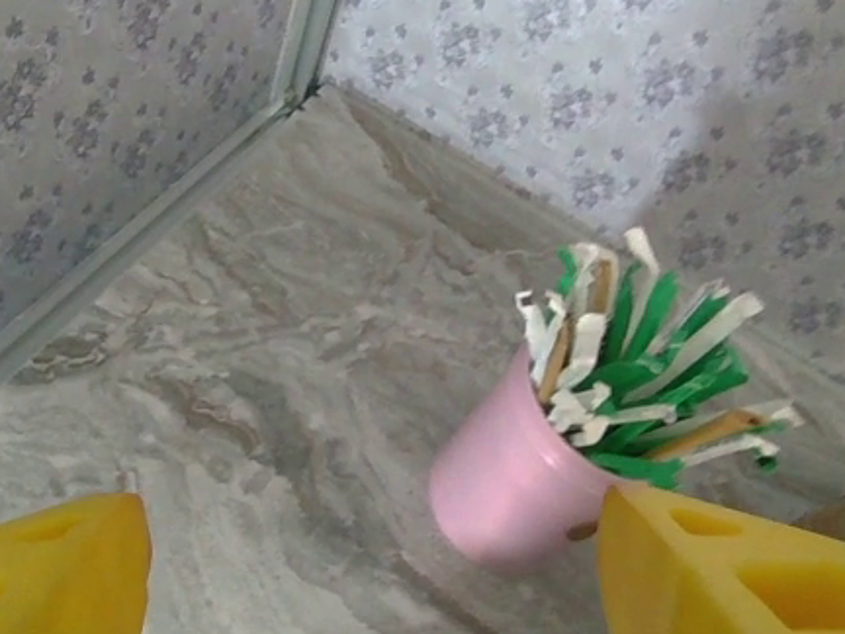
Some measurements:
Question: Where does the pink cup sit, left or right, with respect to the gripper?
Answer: right

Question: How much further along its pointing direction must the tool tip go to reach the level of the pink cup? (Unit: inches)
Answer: 10.5

